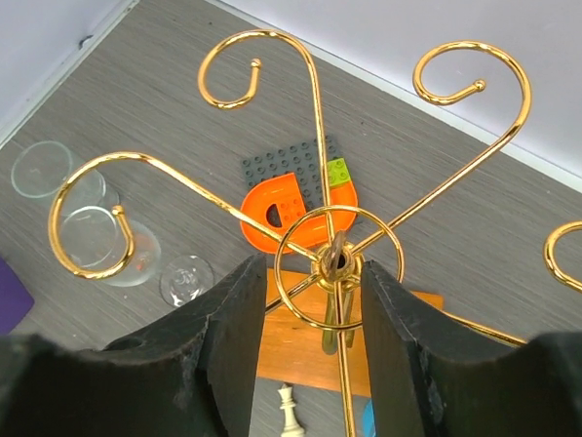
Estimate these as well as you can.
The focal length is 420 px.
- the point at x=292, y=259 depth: 51.8 centimeters
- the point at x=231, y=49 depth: 62.9 centimeters
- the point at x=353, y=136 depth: 56.2 centimeters
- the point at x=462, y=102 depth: 53.9 centimeters
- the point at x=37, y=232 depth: 57.1 centimeters
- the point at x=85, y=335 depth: 52.1 centimeters
